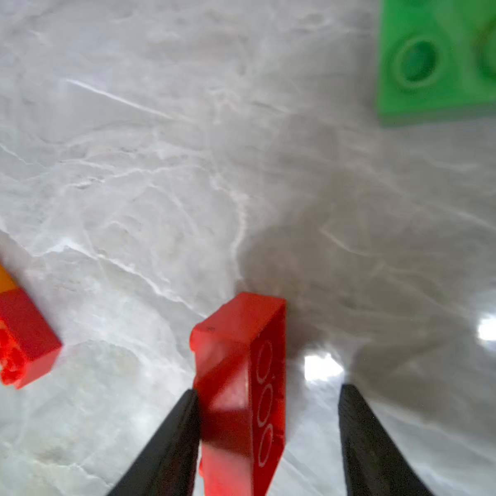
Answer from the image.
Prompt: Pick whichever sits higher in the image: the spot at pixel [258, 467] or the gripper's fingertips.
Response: the gripper's fingertips

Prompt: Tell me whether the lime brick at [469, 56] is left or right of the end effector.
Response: right

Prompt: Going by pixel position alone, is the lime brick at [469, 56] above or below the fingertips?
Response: above

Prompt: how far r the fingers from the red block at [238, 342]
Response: 2.9 cm

